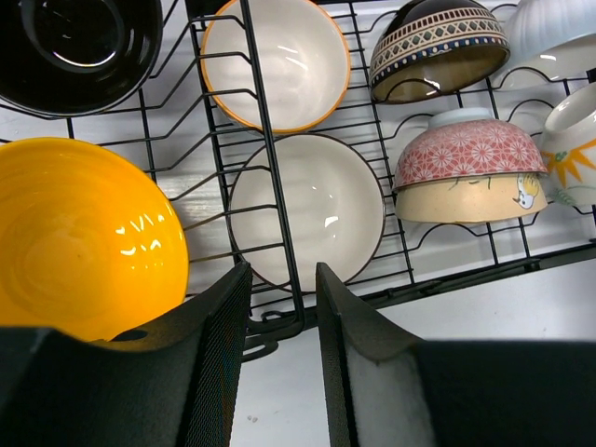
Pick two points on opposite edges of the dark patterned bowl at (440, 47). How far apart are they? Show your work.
Physical span ~ 10.5 cm
Opposite edges: (373, 51), (508, 51)
Span in the image = 508 - 373 = 135 px
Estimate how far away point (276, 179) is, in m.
0.212
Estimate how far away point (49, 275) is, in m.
0.201
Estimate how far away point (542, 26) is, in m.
0.290
